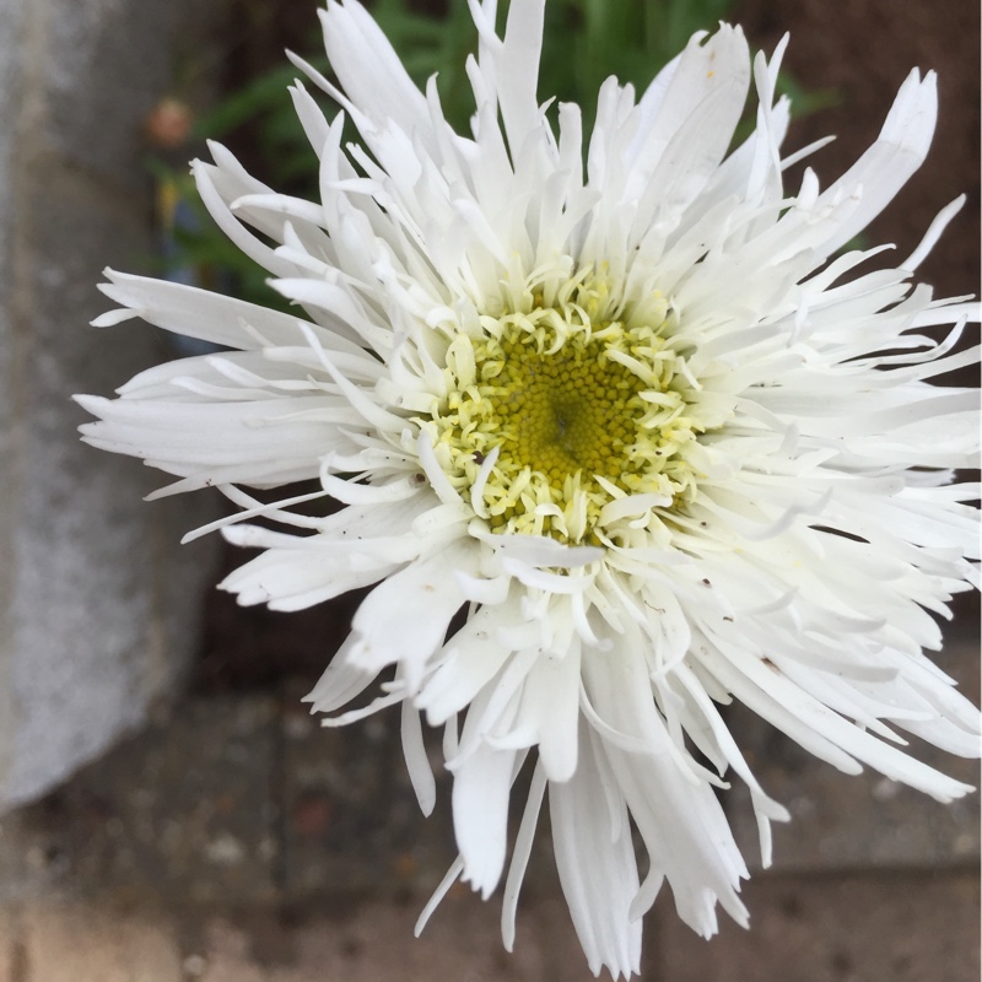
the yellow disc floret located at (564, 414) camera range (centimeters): 13
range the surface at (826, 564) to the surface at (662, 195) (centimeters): 4
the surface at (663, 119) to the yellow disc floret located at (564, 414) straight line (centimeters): 3
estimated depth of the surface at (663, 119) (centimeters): 12
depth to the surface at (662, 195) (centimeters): 12
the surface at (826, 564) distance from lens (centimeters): 12
